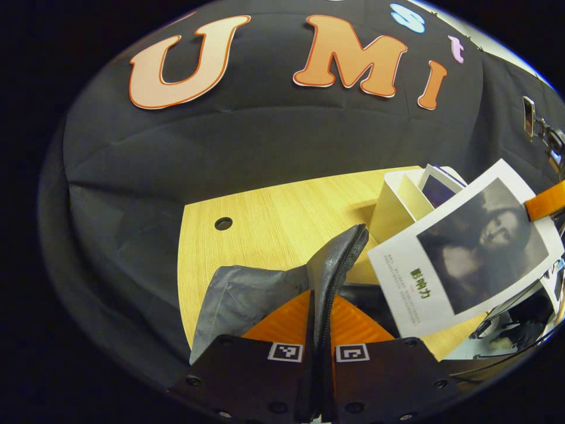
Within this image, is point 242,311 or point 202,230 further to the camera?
point 202,230

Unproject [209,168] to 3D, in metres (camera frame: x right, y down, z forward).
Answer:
(-0.225, -0.147, 0.532)

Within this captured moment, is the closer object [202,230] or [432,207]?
[432,207]

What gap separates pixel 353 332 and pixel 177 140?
1.823 feet

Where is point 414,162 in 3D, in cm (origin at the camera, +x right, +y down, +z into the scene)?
(69.7, -31.4, 80.2)

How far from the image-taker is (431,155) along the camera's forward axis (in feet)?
2.57

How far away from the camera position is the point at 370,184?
697mm

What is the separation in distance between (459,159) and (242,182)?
151.2 centimetres

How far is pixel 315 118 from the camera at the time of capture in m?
0.49

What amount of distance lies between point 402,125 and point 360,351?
2.752 feet

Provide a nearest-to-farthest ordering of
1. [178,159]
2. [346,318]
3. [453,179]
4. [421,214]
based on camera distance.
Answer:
[346,318] < [453,179] < [421,214] < [178,159]

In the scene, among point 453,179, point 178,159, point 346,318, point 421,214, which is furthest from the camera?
point 178,159

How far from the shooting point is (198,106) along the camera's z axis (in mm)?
368

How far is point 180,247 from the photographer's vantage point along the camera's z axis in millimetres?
485

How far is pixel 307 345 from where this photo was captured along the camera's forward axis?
0.219ft

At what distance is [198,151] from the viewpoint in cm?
47.1

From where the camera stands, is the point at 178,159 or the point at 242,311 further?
the point at 178,159

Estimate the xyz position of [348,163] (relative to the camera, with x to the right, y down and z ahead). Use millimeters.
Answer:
(254, -220, 684)

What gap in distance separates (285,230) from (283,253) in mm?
85

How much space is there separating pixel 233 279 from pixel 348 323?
31.7 cm

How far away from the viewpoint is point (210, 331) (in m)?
0.27

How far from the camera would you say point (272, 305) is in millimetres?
312

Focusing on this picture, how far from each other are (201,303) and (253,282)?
0.15m
